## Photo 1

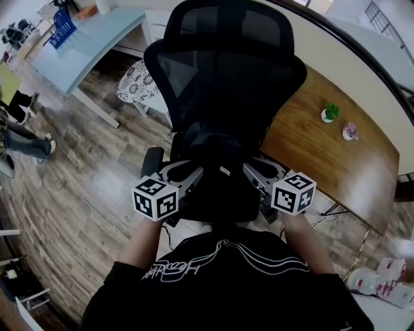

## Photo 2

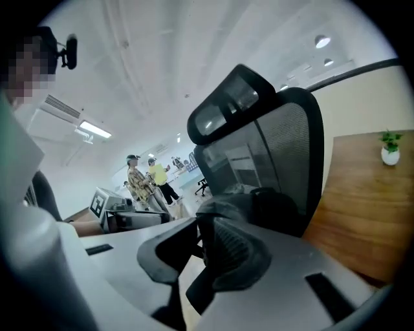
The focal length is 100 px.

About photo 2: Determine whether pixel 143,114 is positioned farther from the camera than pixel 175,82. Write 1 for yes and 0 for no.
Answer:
1
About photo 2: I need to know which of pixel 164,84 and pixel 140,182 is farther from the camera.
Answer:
Pixel 164,84.
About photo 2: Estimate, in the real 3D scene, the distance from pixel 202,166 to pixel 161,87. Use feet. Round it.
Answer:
11 feet.
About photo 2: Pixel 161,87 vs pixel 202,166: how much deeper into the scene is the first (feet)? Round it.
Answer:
6 feet.
